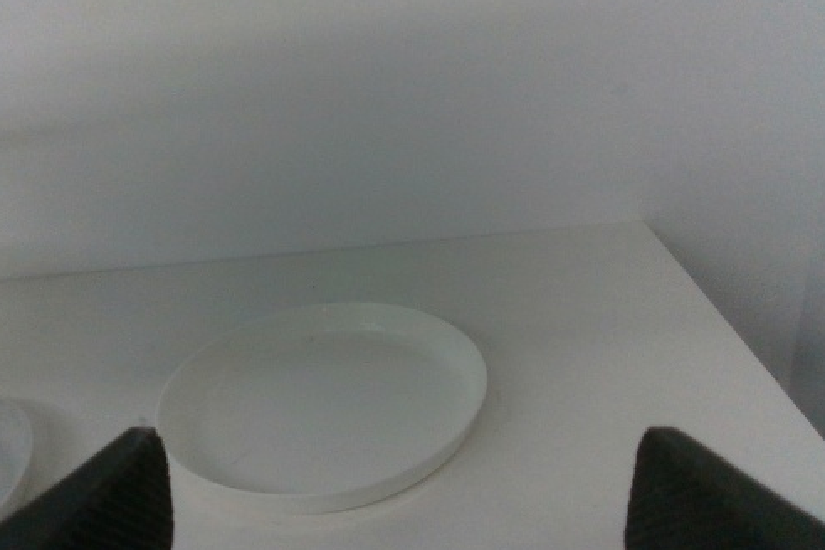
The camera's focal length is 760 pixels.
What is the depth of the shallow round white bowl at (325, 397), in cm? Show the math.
Actual span ≈ 18.3 cm
Edge pixels: (156, 425), (486, 392)
Span in pixels = √((486 − 156)² + (425 − 392)²) = 332 px
Distance from the camera = focal length × actual span / span in pixels = 760 × 18.3 / 332 = 41.9 cm
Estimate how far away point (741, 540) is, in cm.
8.7
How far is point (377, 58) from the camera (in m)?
0.579
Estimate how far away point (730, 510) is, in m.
0.090
